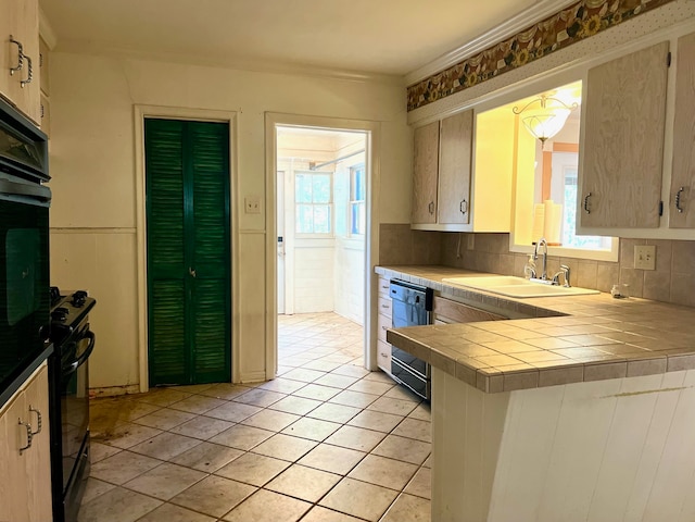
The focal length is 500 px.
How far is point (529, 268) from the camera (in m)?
3.229
